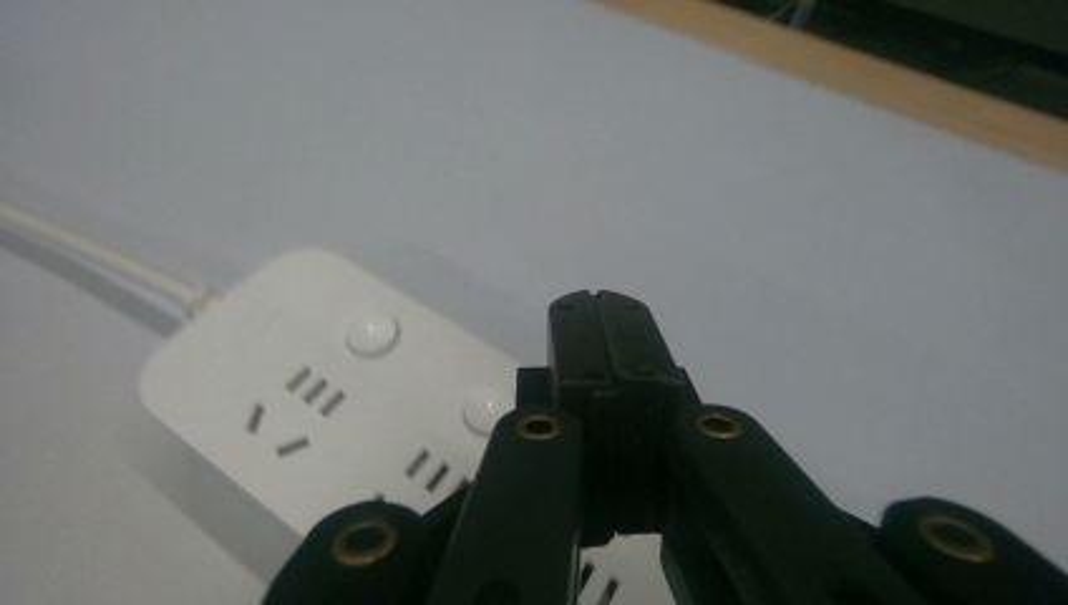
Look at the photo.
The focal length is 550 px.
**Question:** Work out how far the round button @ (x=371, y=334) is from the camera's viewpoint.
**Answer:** ~15.7 centimeters

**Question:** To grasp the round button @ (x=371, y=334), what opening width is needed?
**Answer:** ~1.5 centimeters

